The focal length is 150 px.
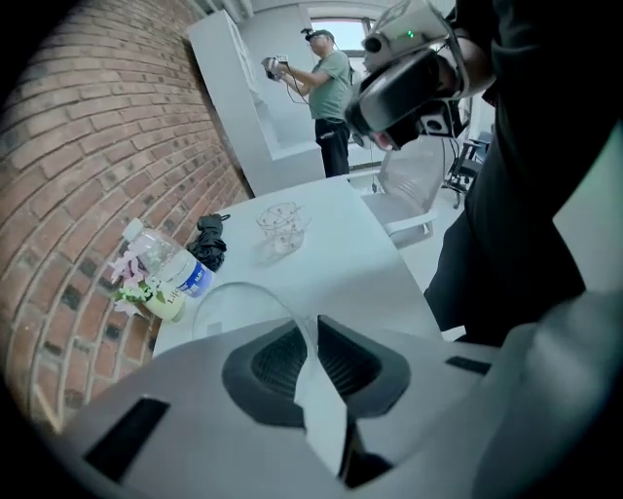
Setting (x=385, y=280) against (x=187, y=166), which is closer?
(x=385, y=280)

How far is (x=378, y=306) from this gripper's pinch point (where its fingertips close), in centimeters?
15.4

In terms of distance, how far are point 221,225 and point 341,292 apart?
45.1 cm

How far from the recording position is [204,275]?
0.745 ft

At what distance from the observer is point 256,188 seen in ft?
3.584

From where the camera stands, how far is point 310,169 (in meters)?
1.061

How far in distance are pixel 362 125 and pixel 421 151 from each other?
0.828 metres

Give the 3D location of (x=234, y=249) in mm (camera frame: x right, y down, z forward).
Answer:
(-218, 6, 390)

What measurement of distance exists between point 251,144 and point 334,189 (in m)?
0.799

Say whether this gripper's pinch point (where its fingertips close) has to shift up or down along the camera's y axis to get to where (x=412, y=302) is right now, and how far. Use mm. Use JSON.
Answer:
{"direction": "down", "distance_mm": 37}

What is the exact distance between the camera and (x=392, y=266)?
259mm

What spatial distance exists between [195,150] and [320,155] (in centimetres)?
83.1

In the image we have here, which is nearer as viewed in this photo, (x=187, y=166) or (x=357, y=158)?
(x=187, y=166)

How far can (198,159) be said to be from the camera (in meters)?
0.578

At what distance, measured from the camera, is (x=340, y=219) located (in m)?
0.380

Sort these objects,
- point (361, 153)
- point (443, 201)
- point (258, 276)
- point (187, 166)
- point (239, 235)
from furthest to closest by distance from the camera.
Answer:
point (361, 153) → point (443, 201) → point (187, 166) → point (239, 235) → point (258, 276)

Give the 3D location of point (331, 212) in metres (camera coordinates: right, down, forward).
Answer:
(0.059, -0.100, 0.408)

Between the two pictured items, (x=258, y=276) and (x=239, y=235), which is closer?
(x=258, y=276)

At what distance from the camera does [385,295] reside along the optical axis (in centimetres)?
22.6

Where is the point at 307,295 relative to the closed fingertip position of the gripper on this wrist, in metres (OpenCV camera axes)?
(-0.015, 0.034, 0.149)

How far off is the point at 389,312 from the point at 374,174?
1015 millimetres

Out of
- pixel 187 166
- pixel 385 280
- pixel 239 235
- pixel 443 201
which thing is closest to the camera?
pixel 385 280

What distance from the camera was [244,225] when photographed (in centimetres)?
46.3

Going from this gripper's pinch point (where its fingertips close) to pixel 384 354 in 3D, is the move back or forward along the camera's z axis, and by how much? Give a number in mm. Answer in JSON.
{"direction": "back", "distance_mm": 51}

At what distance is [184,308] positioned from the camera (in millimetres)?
286

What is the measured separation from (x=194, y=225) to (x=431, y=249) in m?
1.683

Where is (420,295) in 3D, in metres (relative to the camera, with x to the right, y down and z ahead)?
(0.186, 0.081, 0.209)
